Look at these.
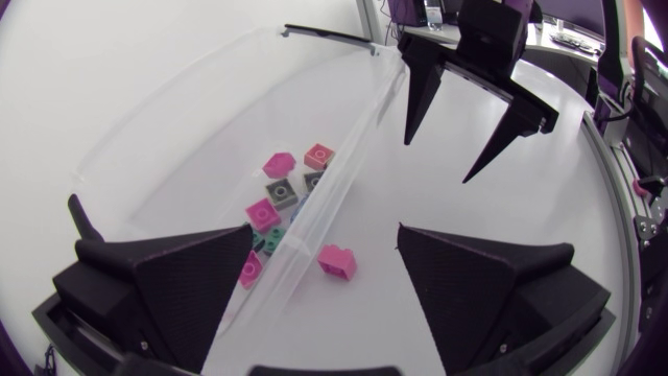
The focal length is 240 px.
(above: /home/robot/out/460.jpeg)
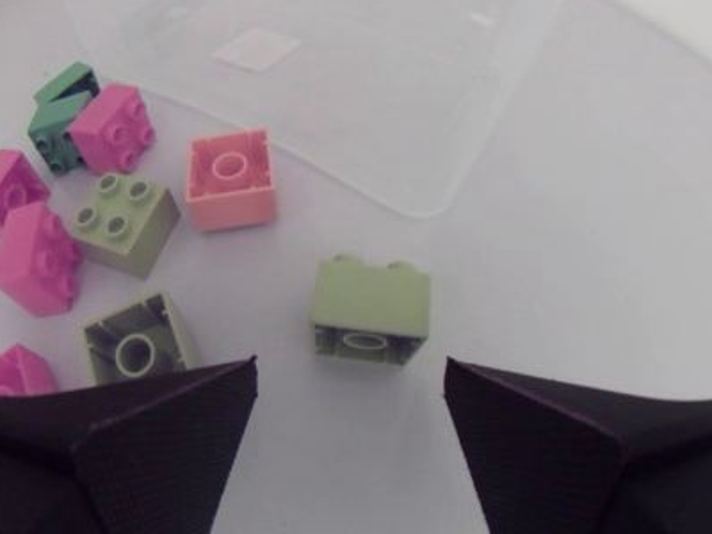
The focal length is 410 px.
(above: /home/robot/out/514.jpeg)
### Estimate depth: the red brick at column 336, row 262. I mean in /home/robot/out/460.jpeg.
8.4 in

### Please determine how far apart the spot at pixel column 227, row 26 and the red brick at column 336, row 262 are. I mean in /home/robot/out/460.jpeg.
26.8 in

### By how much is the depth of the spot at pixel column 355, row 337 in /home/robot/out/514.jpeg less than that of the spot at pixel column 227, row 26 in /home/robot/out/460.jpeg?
17.4 in

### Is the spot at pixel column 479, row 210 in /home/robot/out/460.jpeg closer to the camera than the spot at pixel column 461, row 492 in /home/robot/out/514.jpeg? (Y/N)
N

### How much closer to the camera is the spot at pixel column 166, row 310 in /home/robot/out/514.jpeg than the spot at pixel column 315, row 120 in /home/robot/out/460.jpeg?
15.2 in

